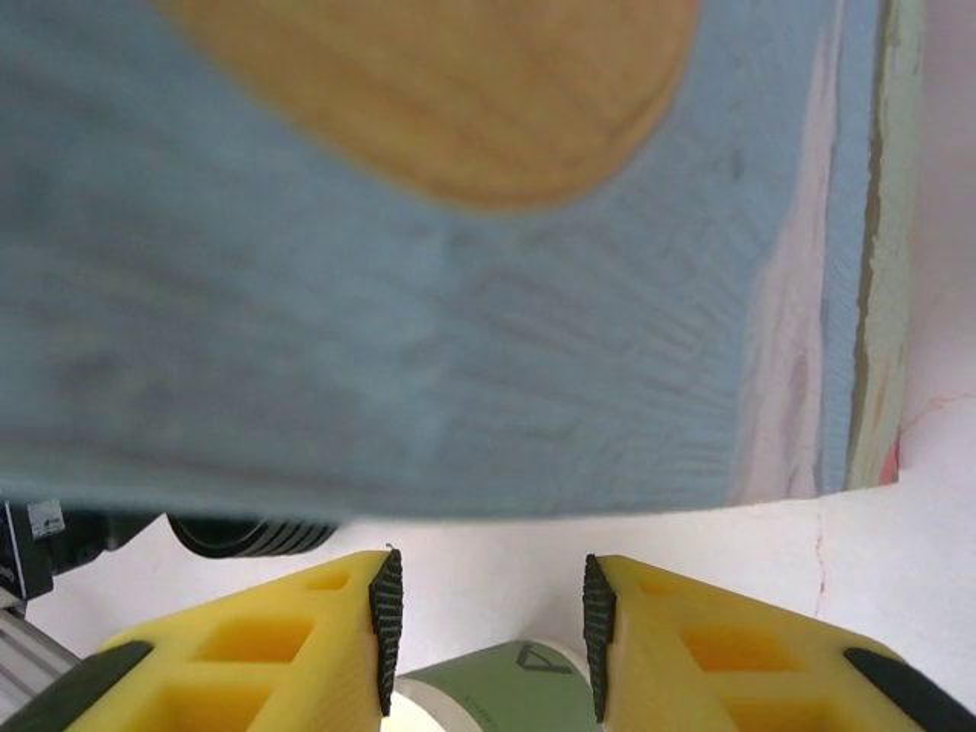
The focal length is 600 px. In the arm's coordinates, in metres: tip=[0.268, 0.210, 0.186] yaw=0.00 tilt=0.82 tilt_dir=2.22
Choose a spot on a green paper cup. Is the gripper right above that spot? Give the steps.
Green paper cup: pixel (516, 685)
Spot straight below the gripper: (729, 509)
Gap right in the image ~ -0.064 m
Gap up in the image ~ -0.061 m
Image right, in the arm's axes = (cos(yaw), sin(yaw)) = (cos(0.00), sin(0.00)) = (1.000, 0.000)
Image up, in the arm's axes = (-sin(yaw), cos(yaw)) = (0.000, 1.000)
Move = gap right * image right + gap up * image up = -0.064 * (1.000, 0.000) + (-0.061) * (0.000, 1.000) = (-0.064, -0.061) m
Target = tip + move = (0.268, 0.210) + (-0.064, -0.061) = (0.204, 0.149) m
Distance to move = sqrt((-0.064)**2 + (-0.061)**2) = 0.088 m
Lined up (within 0.02 m)? 0.088 >= 0.02, so no
